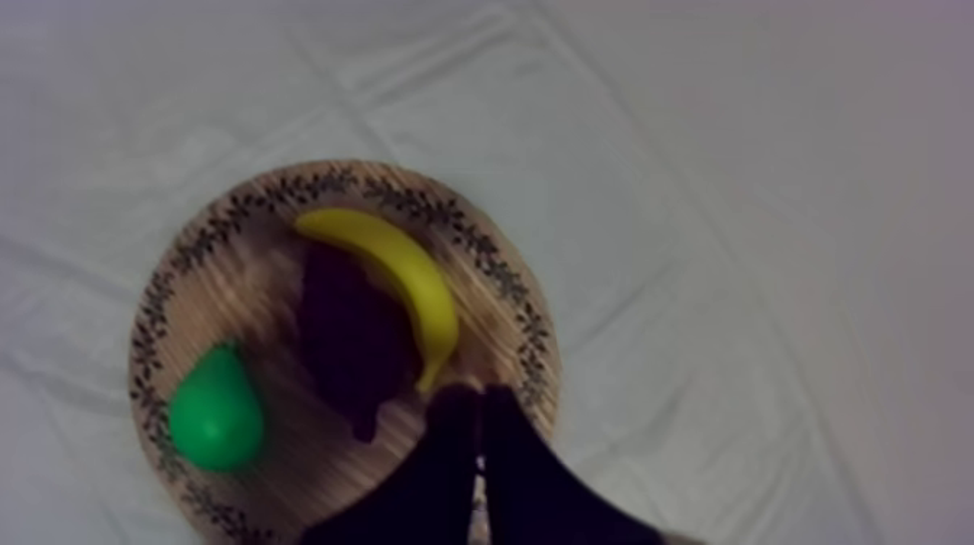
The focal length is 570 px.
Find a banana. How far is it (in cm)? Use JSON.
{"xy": [396, 279], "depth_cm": 36.2}
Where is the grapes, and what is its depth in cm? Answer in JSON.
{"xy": [350, 341], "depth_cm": 33.2}
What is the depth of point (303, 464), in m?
0.350
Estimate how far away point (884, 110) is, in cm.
44.9
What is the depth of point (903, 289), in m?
0.455
